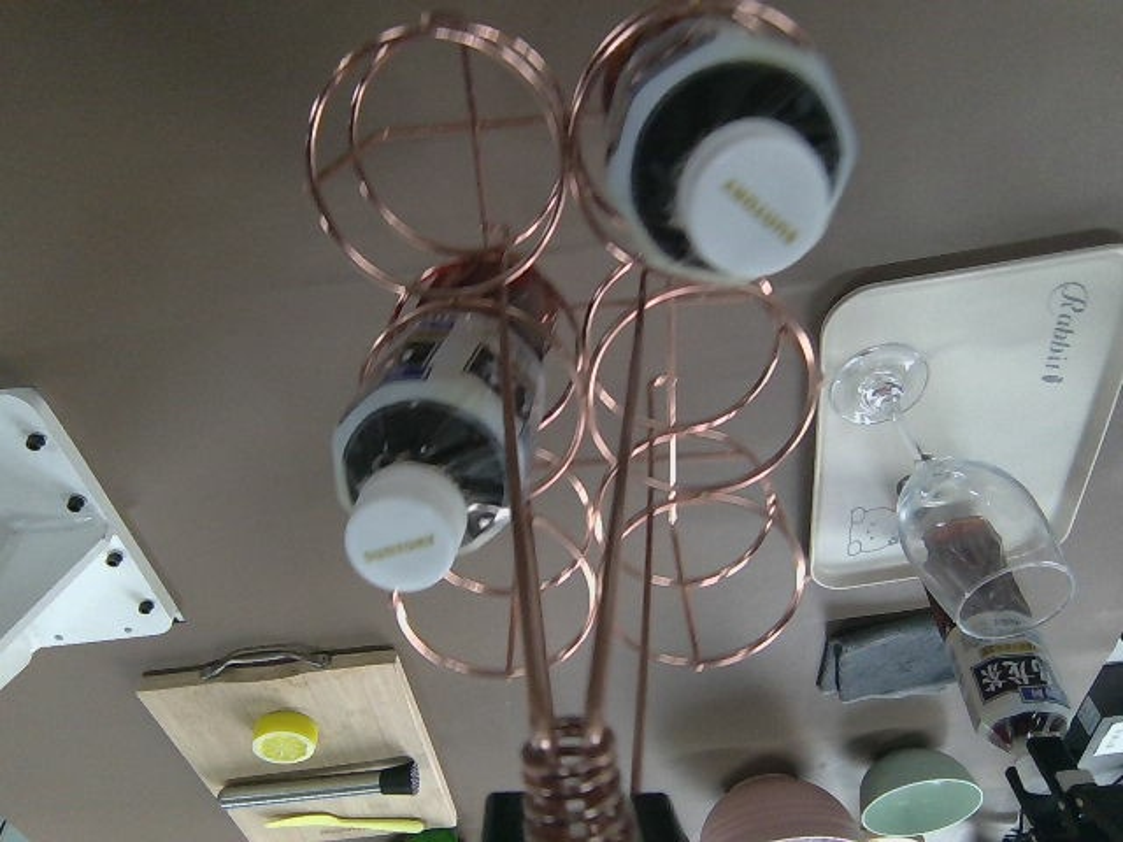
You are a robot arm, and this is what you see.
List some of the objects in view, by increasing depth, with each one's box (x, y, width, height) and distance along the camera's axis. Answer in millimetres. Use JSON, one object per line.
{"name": "clear wine glass", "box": [830, 344, 244, 295], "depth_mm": 497}
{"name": "white rectangular tray", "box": [811, 246, 312, 342], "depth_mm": 553}
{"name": "white metal bracket", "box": [0, 389, 182, 299], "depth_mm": 564}
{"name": "yellow lemon half", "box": [253, 710, 65, 55], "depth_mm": 730}
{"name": "wooden cutting board", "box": [137, 647, 319, 195], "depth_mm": 737}
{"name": "gray folded cloth", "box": [818, 610, 137, 92], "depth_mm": 738}
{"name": "metal muddler", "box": [218, 758, 201, 52], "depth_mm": 789}
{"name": "green cup", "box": [860, 749, 123, 88], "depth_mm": 812}

